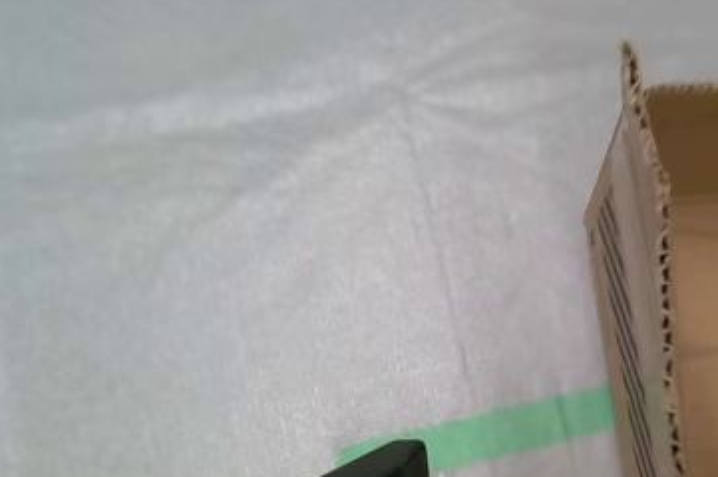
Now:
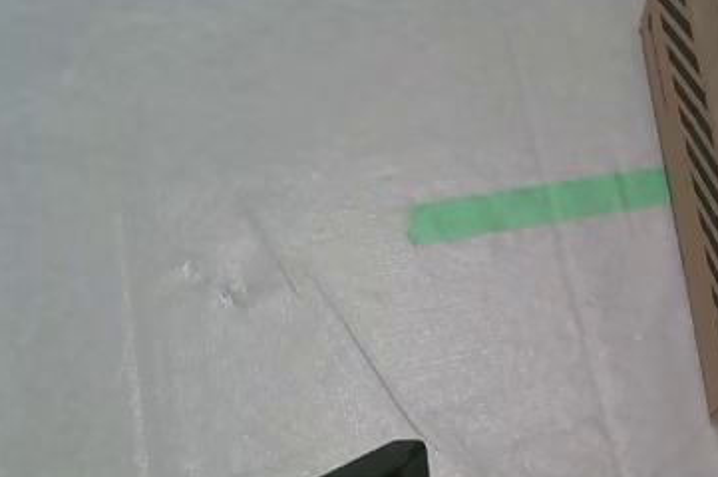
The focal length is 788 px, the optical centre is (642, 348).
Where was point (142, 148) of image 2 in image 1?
[34, 396]
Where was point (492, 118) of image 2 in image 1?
[421, 338]
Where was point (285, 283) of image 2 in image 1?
out of view
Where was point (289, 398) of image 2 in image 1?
out of view
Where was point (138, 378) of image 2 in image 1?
out of view
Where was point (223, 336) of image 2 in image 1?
out of view
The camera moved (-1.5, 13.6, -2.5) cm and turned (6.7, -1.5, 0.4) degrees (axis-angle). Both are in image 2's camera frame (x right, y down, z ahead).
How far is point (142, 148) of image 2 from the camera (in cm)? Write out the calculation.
Match in image 1: (34, 396)
Lens distortion: small
Without the rotation = (34, 396) rotated by (-6.7, 1.5, -0.4) degrees = (59, 492)
Shift in y = 492 - 148 = 344 px
Pixels from centre = 492 - 348 = 144 px
Depth = (focal length × move down - pixels from centre × move ahead) / shift = (788 × 13.6 - 144 × (-2.5)) / 344 = (10716.8 - (-360)) / 344 = 11076.8 / 344 = 32.2 cm
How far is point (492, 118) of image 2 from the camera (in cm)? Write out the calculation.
Match in image 1: (421, 338)
Lens distortion: small
Without the rotation = (421, 338) rotated by (-6.7, 1.5, -0.4) degrees = (442, 432)
Shift in y = 432 - 118 = 314 px
Pixels from centre = 432 - 348 = 84 px
Depth = (focal length × move down - pixels from centre × move ahead) / shift = (788 × 13.6 - 84 × (-2.5)) / 314 = (10716.8 - (-210)) / 314 = 10926.8 / 314 = 34.8 cm
